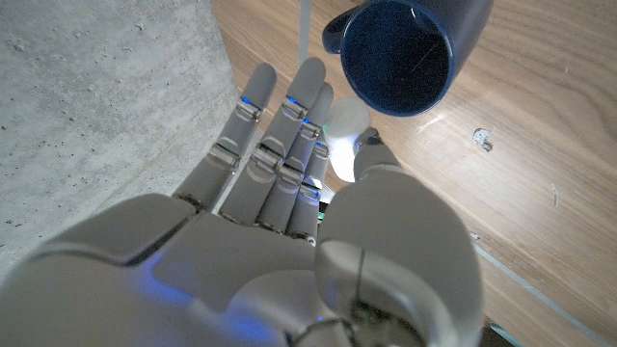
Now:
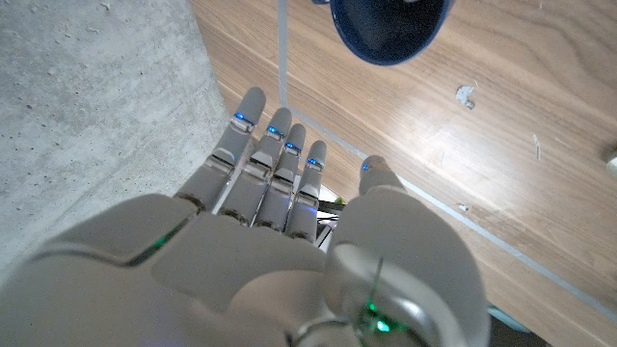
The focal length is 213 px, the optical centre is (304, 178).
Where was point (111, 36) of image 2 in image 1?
[142, 52]
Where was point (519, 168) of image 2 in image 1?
[535, 210]
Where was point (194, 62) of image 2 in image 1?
[216, 70]
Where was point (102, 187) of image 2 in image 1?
[129, 186]
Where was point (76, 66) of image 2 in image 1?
[112, 81]
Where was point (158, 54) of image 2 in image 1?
[184, 65]
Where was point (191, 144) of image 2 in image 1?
[210, 145]
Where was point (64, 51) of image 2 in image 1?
[101, 69]
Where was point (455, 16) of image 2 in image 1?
[476, 67]
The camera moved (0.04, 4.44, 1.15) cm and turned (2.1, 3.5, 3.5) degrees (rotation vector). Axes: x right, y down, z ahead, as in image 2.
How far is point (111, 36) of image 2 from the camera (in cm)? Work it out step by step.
Match in image 1: (142, 52)
Lens distortion: small, but non-square pixels can throw off triangulation
Estimated depth ≈ 34.9 cm
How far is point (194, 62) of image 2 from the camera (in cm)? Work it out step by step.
Match in image 1: (216, 70)
Lens distortion: small, but non-square pixels can throw off triangulation
Estimated depth ≈ 50.7 cm
